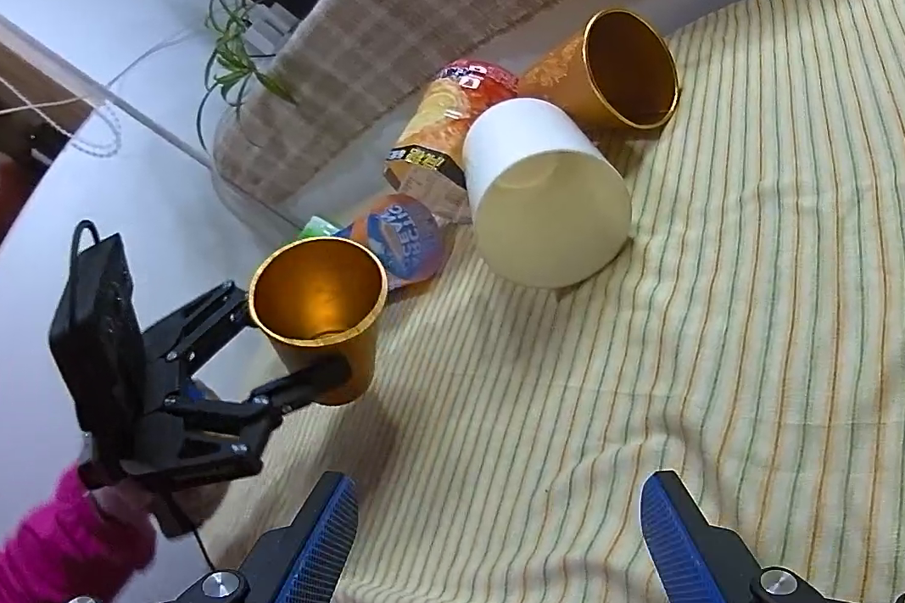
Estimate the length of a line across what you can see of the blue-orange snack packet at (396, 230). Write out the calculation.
Physical size ~ 6.9 cm
Opposite edges: (374, 201), (432, 277)
Size in pixels = sqrt((432 - 374)**2 + (277 - 201)**2) = 96 px
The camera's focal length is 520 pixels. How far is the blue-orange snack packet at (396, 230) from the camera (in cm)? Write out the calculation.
Distance = focal length * physical size / size in pixels = 520 * 6.9 / 96 = 37.4 cm
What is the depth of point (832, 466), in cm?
13.4
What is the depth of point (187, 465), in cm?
21.5
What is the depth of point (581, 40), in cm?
24.3
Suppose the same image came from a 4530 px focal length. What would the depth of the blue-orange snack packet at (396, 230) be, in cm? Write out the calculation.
Distance = focal length * physical size / size in pixels = 4530 * 6.9 / 96 = 325.6 cm
